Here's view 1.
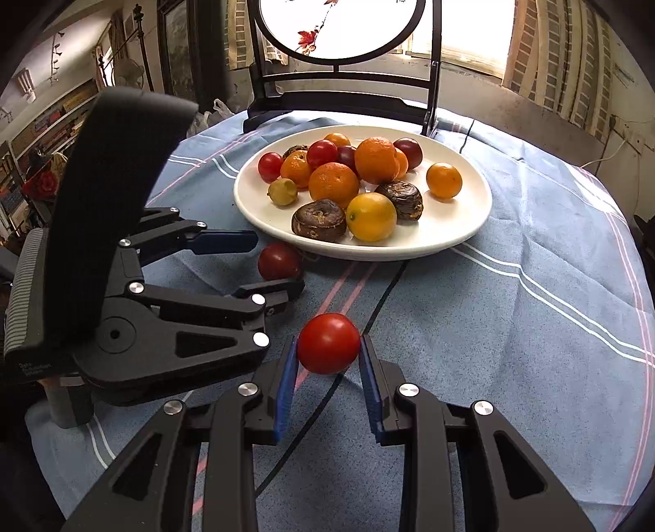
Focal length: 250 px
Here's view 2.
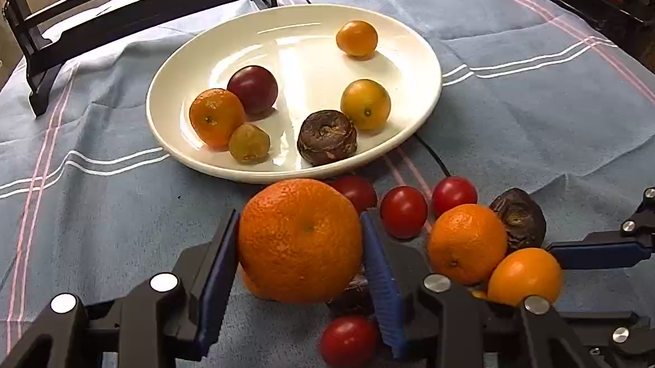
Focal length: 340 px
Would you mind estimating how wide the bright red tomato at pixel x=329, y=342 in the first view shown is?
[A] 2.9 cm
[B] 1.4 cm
A
